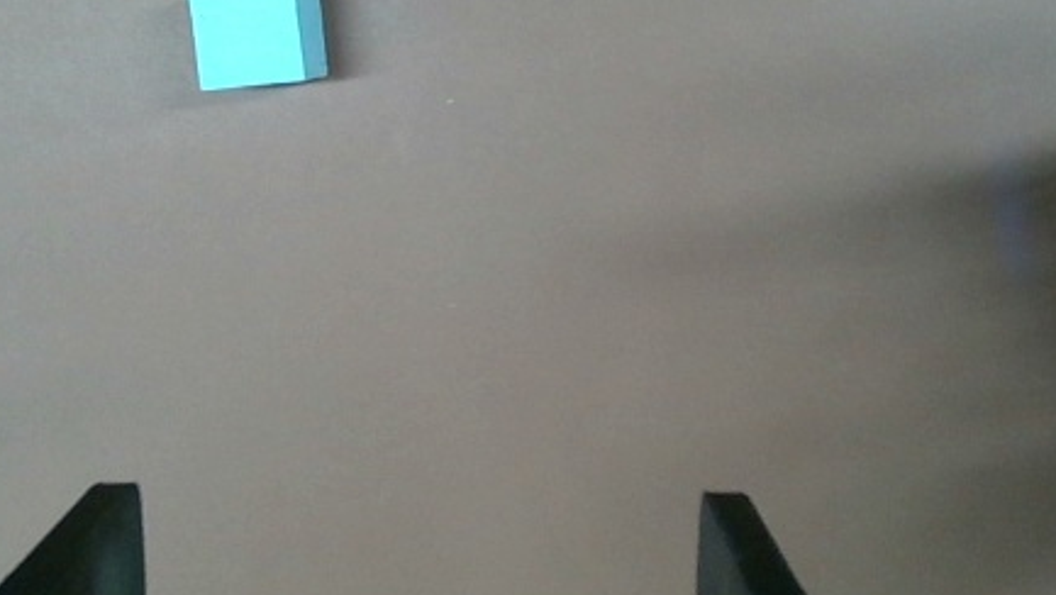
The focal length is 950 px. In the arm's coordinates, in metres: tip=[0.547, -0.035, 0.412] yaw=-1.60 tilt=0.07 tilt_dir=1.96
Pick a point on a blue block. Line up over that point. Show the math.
Blue block: at (262, 20)
Going straight down, the gripper lands at: (512, 204)
Error right in the picture ≈ -0.131 m
Error up in the picture ≈ 0.110 m
Picture right, in the arm's axes = (cos(yaw), sin(yaw)) = (cos(-1.60), sin(-1.60)) = (-0.029, -1.000)
Picture up, in the arm's axes = (-sin(yaw), cos(yaw)) = (1.000, -0.029)
Move = error right × picture right + error up × picture up = -0.131 × (-0.029, -1.000) + 0.110 × (1.000, -0.029) = (0.114, 0.128) m
Goal = tip + move = (0.547, -0.035) + (0.114, 0.128) = (0.661, 0.093) m
Distance to move = √(0.114² + 0.128²) = 0.171 m
Already lined up (within 0.02 m)? 0.171 ≥ 0.02, so no
